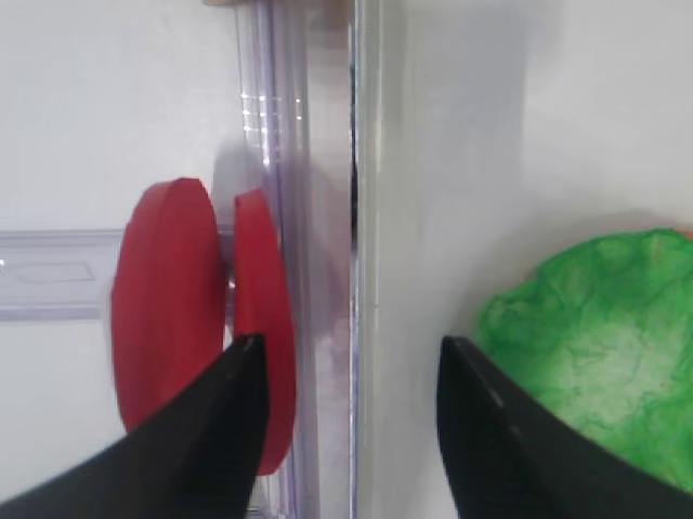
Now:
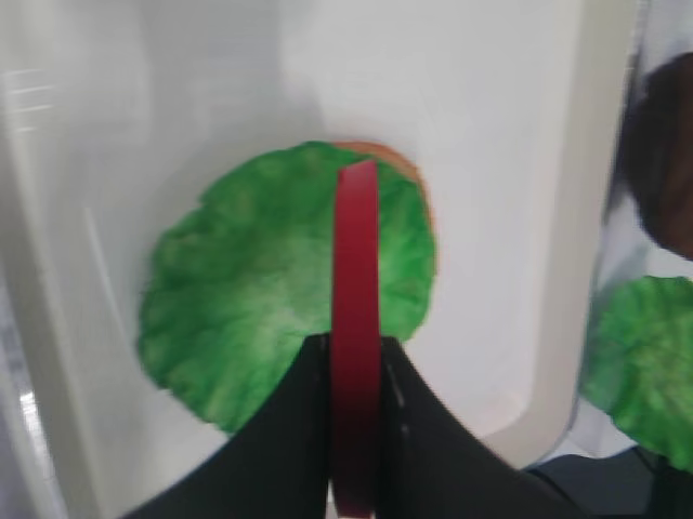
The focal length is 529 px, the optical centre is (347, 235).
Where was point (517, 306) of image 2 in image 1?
out of view
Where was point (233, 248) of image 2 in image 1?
[556, 323]
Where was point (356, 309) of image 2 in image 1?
moved
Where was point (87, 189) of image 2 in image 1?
[428, 246]
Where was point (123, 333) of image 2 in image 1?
[427, 380]
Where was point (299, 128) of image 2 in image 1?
[637, 211]
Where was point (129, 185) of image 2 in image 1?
[463, 247]
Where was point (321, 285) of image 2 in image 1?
[637, 379]
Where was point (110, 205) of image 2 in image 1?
[444, 263]
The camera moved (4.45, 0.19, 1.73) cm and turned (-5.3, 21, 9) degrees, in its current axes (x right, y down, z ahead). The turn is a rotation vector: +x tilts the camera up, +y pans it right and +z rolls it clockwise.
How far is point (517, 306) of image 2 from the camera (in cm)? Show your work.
Same point in image 1: out of view, so can't triangulate
Estimated depth ~ 28.2 cm
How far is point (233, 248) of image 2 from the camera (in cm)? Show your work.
Same point in image 1: (556, 323)
Lens distortion: small
Without the rotation = (556, 323) rotated by (5.3, -21, -9) degrees = (358, 252)
Shift in x = 358 - 233 = 125 px
Pixels from centre = 358 - 347 = 11 px
Depth = (focal length * move right - pixels from centre * move ahead) / shift = (529 * 4.45 - 11 * 1.73) / 125 = (2354.05 - 19.03) / 125 = 2335.02 / 125 = 18.7 cm
